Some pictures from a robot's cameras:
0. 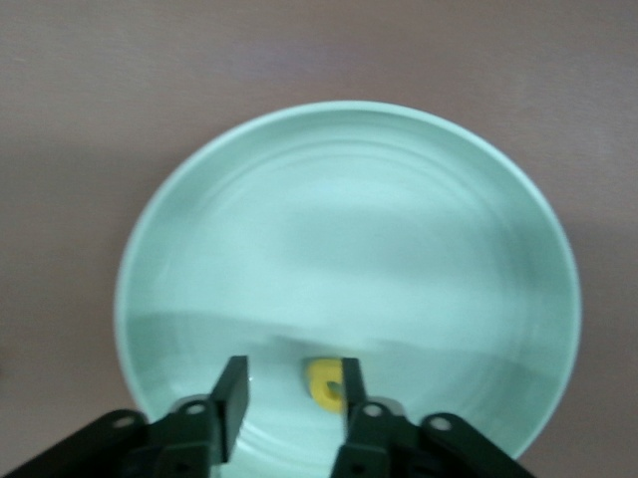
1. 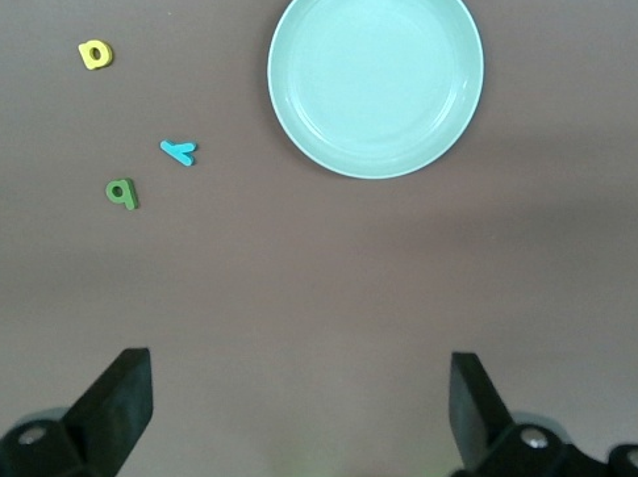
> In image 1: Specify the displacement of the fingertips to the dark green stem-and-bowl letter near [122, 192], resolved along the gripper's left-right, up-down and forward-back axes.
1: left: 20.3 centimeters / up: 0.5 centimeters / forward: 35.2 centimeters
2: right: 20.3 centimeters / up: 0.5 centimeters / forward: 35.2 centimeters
1: left: 20.3 centimeters / up: 0.5 centimeters / forward: 35.2 centimeters
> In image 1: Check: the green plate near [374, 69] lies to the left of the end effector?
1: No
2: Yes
1: No
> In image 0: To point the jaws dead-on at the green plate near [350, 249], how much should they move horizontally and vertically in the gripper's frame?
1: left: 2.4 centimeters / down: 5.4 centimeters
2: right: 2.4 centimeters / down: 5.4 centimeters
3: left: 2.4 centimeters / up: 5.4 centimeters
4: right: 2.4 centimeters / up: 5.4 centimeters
4: right: 2.4 centimeters / up: 5.4 centimeters
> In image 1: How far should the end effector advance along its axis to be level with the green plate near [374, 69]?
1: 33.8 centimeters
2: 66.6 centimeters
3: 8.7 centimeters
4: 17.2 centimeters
1: 33.8 centimeters
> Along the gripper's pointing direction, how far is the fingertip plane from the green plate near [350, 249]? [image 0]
2.1 centimeters
